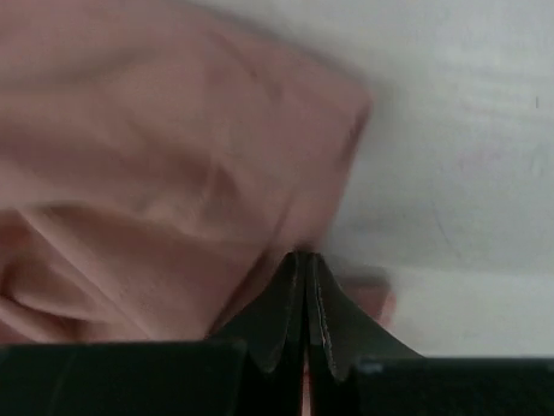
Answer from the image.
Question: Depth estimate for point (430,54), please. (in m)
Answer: 0.111 m.

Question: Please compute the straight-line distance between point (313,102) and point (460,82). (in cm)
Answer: 3.7 cm.

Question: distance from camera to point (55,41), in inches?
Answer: 4.9 in.

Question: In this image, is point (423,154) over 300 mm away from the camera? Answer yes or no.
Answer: No.

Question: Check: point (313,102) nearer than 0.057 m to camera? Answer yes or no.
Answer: No.

